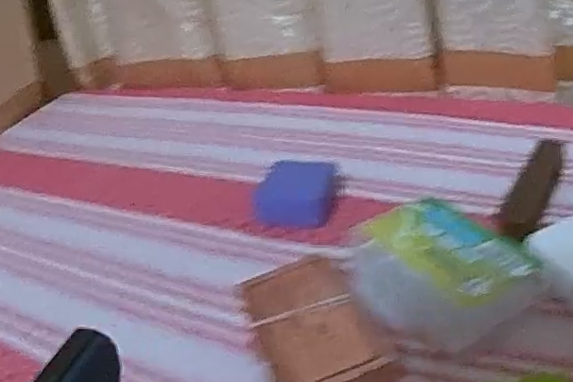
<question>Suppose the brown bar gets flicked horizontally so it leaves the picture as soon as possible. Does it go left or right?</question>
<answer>right</answer>
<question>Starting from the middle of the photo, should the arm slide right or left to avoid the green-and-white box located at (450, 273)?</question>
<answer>left</answer>
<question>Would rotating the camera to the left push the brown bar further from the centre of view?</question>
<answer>yes</answer>
